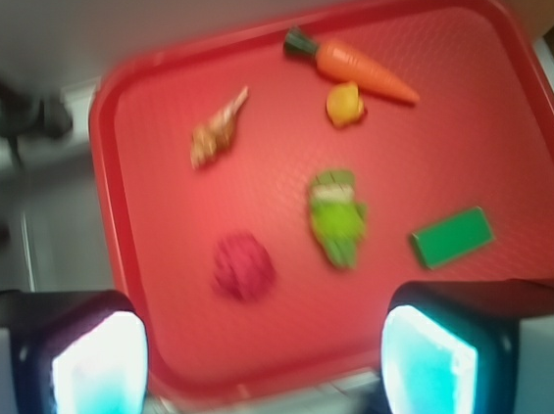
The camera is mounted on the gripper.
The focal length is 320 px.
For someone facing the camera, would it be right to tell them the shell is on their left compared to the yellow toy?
No.

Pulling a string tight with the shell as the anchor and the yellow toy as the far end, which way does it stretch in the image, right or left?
Right.

